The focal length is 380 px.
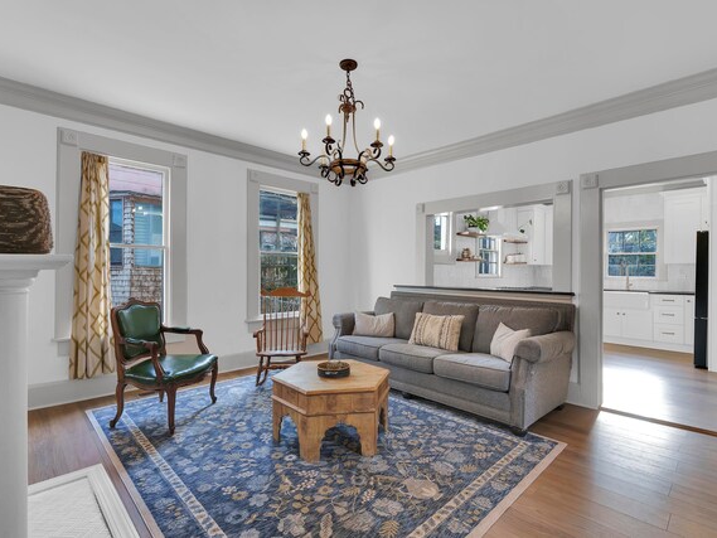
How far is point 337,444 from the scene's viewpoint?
277 cm

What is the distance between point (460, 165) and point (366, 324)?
228 cm

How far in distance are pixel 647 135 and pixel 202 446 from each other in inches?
174

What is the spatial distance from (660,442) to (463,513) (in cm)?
191

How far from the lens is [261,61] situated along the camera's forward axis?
285 centimetres

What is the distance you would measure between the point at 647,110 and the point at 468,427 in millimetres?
3122

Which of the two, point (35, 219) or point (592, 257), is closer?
point (35, 219)

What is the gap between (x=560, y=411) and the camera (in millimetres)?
3538

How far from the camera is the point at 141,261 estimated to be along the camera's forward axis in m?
4.19

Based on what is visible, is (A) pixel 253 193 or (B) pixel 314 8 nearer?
(B) pixel 314 8

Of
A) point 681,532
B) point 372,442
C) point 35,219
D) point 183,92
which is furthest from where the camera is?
point 183,92

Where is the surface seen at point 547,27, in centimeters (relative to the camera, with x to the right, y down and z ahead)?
(120, -153, 243)

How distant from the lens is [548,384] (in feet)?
10.8

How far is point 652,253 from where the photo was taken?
666 centimetres

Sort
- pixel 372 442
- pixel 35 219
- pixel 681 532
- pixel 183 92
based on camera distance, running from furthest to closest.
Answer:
pixel 183 92 → pixel 372 442 → pixel 681 532 → pixel 35 219

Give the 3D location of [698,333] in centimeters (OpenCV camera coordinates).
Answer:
(443, 84, 502)

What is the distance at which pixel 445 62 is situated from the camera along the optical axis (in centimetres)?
285

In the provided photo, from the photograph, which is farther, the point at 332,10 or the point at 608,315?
the point at 608,315

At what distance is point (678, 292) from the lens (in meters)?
5.96

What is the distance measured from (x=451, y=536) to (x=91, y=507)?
1930 mm

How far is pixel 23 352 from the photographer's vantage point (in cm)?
110

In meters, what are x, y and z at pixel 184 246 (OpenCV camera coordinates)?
(-1.97, -0.26, 4.32)

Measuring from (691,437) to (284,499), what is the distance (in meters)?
3.09
